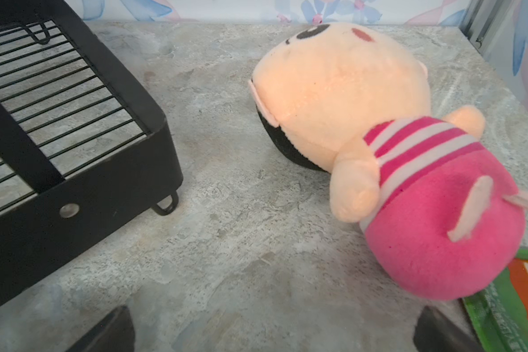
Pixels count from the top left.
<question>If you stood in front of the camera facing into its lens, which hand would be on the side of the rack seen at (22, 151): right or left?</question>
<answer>right</answer>
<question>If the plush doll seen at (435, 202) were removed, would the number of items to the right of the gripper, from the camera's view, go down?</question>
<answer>yes</answer>
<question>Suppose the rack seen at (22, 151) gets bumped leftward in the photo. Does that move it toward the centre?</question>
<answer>no</answer>
